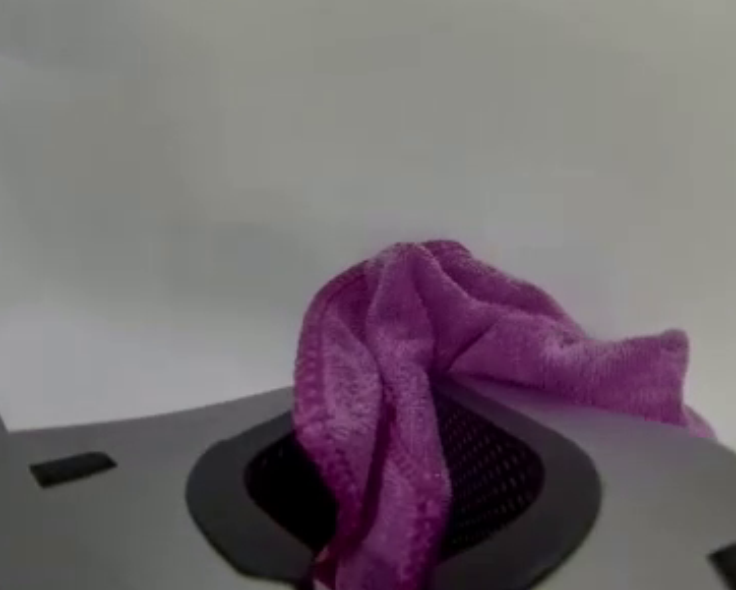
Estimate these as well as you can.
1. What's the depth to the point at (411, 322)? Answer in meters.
0.105
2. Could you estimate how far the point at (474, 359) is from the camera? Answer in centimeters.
10.4
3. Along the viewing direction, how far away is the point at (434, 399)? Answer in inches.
3.9
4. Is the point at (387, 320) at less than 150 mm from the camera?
Yes
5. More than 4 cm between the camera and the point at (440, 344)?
Yes
